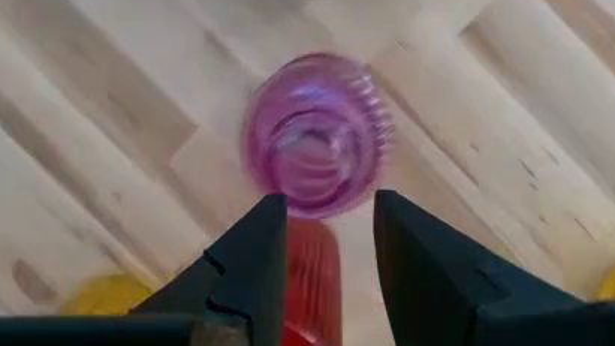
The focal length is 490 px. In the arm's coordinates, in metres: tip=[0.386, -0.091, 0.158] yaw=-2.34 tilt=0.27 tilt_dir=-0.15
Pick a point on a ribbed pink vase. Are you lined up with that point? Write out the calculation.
Ribbed pink vase: pixel (316, 131)
Where the gripper would land: (343, 166)
Offset right in the picture ~ -0.009 m
Offset up in the picture ~ 0.011 m
Picture right, in the arm's axes = (cos(yaw), sin(yaw)) = (cos(-2.34), sin(-2.34)) = (-0.696, -0.718)
Picture up, in the arm's axes = (-sin(yaw), cos(yaw)) = (0.718, -0.696)
Move = offset right * picture right + offset up * picture up = -0.009 * (-0.696, -0.718) + 0.011 * (0.718, -0.696) = (0.014, -0.001) m
Goal = tip + move = (0.386, -0.091) + (0.014, -0.001) = (0.400, -0.092) m
Distance to move = sqrt(0.014**2 + (-0.001)**2) = 0.014 m
Lined up (within 0.02 m)? 0.014 < 0.02, so yes
